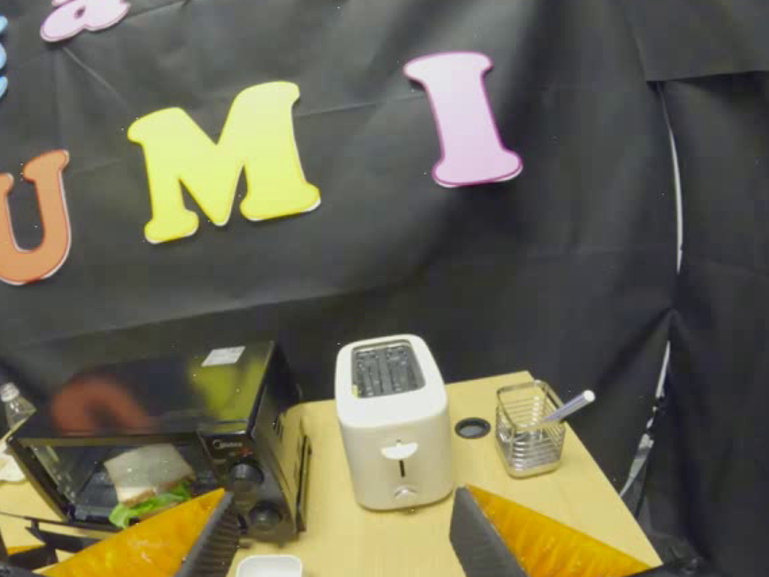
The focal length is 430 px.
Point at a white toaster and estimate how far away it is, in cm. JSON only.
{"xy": [391, 391], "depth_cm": 45.3}
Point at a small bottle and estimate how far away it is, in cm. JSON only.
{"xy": [18, 408], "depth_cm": 52.5}
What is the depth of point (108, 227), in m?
0.773
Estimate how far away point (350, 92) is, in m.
0.674
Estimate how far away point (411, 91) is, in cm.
65.9
